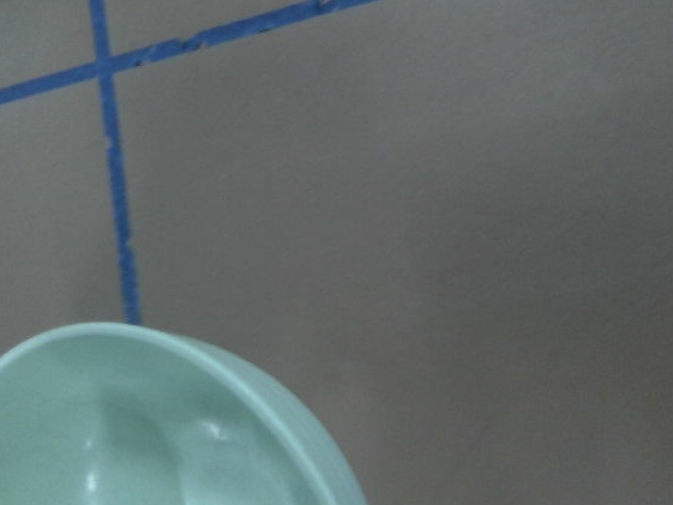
Is the camera closer to point 8,324 than to point 367,383? Format: JSON
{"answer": false}
What's the range from the camera to point 648,445, in centimetres? A rough figure will do. Format: JSON
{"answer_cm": 24}
Point 8,324 to point 648,445, how far, in centimetres? A rough figure will do. Format: JSON
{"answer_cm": 34}
What's the camera depth reading for point 176,112, in centimetres? A rough figure will do. Format: JSON
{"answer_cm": 30}
what is distance of point 253,38 to the camera
[centimetres] A rough figure will do. Format: JSON
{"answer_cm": 30}
